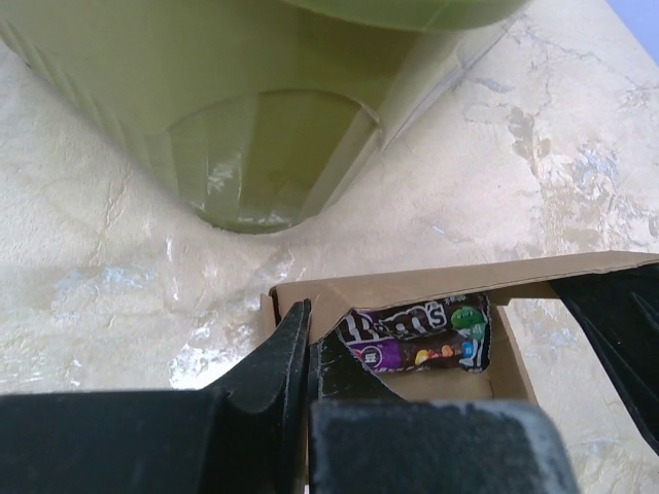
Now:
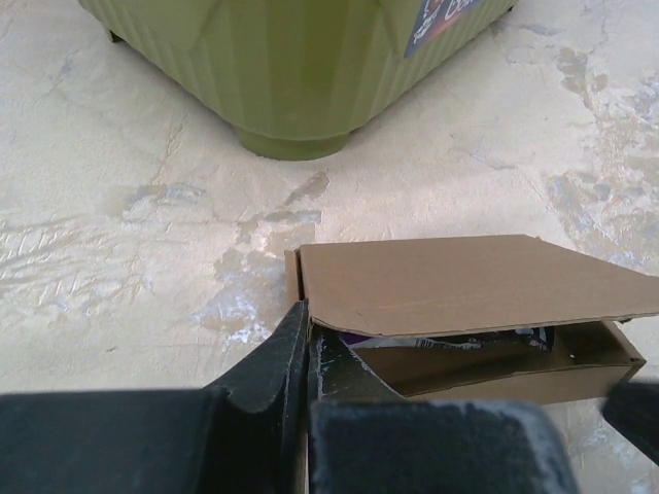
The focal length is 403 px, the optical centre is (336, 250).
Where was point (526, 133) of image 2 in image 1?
[482, 202]
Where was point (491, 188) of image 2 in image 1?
[451, 265]
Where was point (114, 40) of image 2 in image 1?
[30, 64]
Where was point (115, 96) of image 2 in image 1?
[35, 142]
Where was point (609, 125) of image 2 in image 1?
[551, 194]
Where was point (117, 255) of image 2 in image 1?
[48, 361]
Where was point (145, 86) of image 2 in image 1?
[75, 131]
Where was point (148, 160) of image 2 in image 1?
[82, 231]
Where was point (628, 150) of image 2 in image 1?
[566, 222]
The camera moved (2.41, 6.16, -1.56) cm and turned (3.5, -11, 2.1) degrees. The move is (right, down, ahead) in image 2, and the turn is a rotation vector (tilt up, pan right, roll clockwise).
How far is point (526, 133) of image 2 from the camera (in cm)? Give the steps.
In image 1: (482, 202)
Lens distortion: small
Corrected for the turn = (482, 202) rotated by (-3.5, 11, -2.1) degrees = (574, 216)
Shift in y = 216 - 133 = 83 px
Pixels from centre = 216 - 250 = -34 px
Depth = (focal length × move down - pixels from centre × move ahead) / shift = (403 × 6.16 - (-34) × (-1.56)) / 83 = (2482.48 - 53.04) / 83 = 2429.44 / 83 = 29.3 cm
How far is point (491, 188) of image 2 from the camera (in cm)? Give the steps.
In image 1: (451, 265)
Lens distortion: small
Corrected for the turn = (451, 265) rotated by (-3.5, 11, -2.1) degrees = (542, 286)
Shift in y = 286 - 188 = 98 px
Pixels from centre = 286 - 250 = 36 px
Depth = (focal length × move down - pixels from centre × move ahead) / shift = (403 × 6.16 - 36 × (-1.56)) / 98 = (2482.48 - (-56.16)) / 98 = 2538.64 / 98 = 25.9 cm
